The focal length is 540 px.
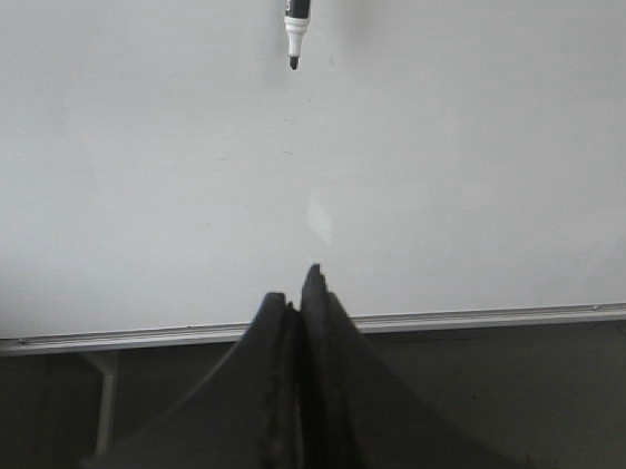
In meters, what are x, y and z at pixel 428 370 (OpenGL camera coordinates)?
(0.239, -0.281, -1.160)

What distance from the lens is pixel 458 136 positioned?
1.258 feet

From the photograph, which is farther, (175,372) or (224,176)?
(175,372)

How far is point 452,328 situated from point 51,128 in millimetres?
350

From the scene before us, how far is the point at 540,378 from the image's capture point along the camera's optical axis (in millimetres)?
1155

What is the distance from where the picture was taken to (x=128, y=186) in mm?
384

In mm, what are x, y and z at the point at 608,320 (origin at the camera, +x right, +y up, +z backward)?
(255, -73, -485)

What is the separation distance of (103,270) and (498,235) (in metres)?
0.308

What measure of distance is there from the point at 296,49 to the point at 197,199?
134mm

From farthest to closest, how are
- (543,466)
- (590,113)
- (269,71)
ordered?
(543,466) → (590,113) → (269,71)

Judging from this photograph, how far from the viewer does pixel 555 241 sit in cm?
44.0

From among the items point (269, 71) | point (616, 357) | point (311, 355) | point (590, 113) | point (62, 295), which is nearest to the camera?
point (311, 355)

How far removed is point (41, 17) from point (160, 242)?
6.70 inches

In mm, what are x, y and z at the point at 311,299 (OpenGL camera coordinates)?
(0, -14, -117)

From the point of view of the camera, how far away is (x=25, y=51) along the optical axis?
33.0 cm

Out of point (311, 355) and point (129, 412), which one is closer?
point (311, 355)

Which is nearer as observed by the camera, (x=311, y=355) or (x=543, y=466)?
(x=311, y=355)

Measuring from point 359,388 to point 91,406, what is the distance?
3.460ft

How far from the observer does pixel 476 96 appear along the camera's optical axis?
1.208 ft

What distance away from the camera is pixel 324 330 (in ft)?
0.329

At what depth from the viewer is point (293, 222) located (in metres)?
0.412

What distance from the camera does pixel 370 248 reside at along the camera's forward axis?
1.414ft

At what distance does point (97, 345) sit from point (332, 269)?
20.4 cm
